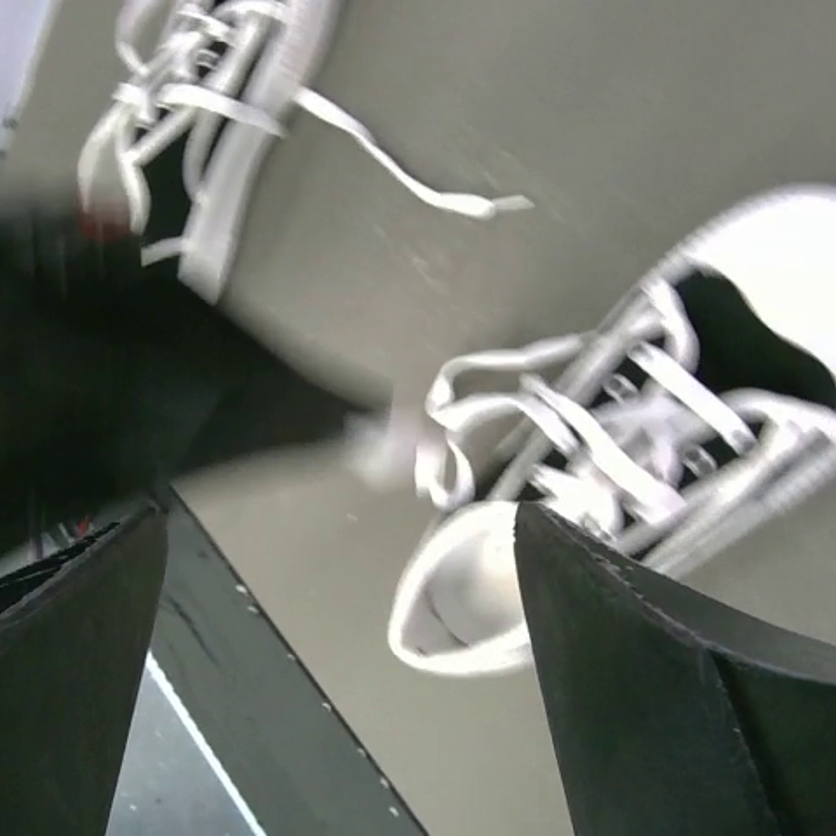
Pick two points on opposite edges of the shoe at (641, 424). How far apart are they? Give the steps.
Physical span ≈ 11.1 cm
Edge pixels: (588, 333), (716, 553)
Apparent span = √((716 − 588)² + (553 − 333)²) = 255 px
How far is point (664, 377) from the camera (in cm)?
24.7
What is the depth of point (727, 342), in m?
0.246
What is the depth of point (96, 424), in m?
0.136
